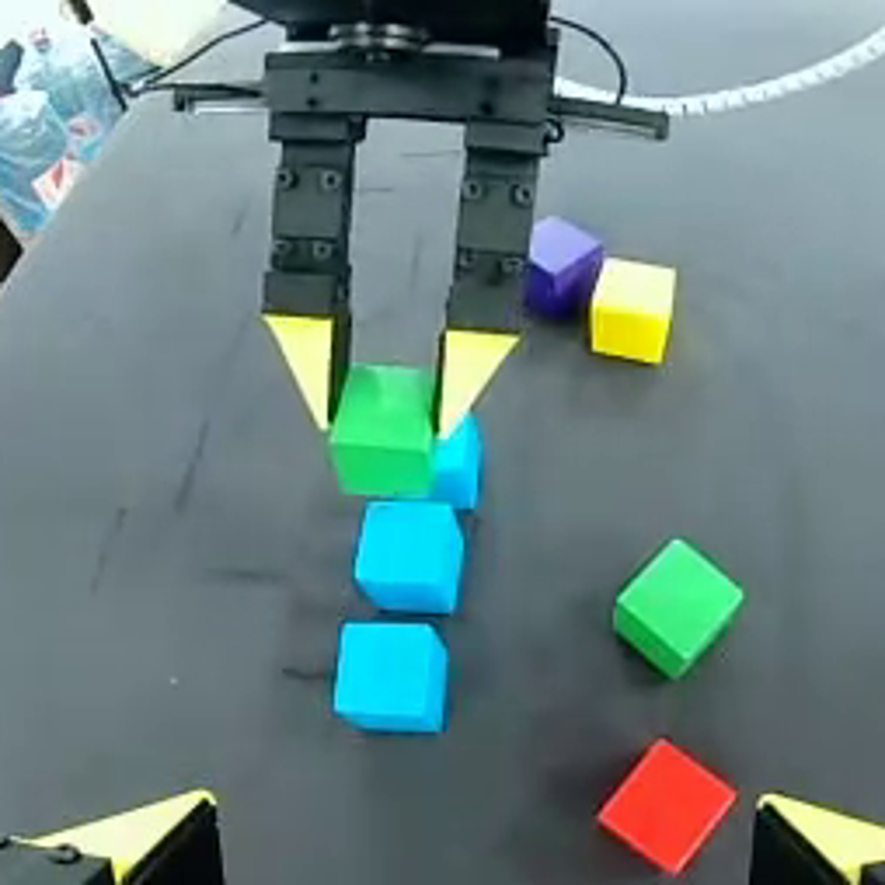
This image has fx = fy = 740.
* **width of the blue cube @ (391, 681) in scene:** 1.4 inches
